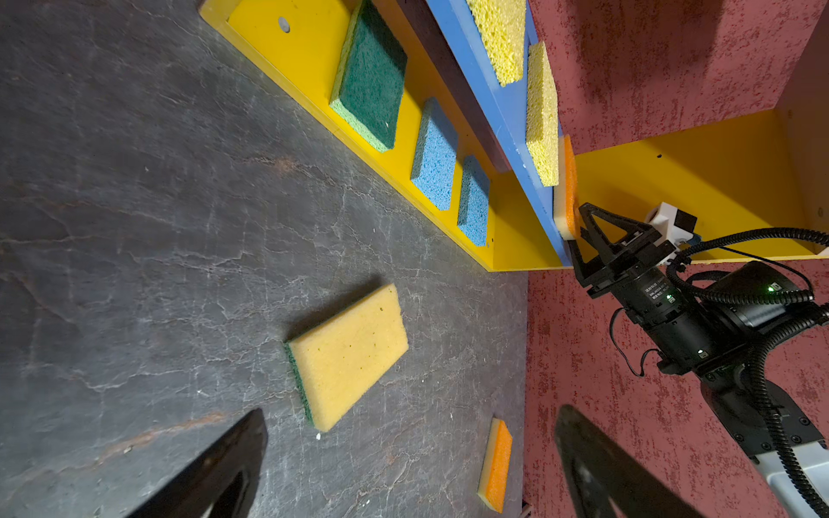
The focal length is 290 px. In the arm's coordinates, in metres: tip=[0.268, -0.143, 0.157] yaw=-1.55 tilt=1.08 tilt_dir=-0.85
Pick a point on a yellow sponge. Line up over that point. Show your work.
Yellow sponge: pixel (542, 98)
Going straight down, the gripper lands at: (207, 367)
Gap right in the image ≈ 0.204 m
Gap up in the image ≈ 0.219 m
Image right, in the arm's axes = (cos(yaw), sin(yaw)) = (cos(-1.55), sin(-1.55)) = (0.021, -1.000)
Image up, in the arm's axes = (-sin(yaw), cos(yaw)) = (1.000, 0.021)
Move = gap right × image right + gap up × image up = 0.204 × (0.021, -1.000) + 0.219 × (1.000, 0.021) = (0.223, -0.199) m
New position = tip + move = (0.268, -0.143) + (0.223, -0.199) = (0.491, -0.342) m
Distance to move = √(0.223² + (-0.199)²) = 0.299 m
Already lined up (within 0.02 m)? 0.299 ≥ 0.02, so no
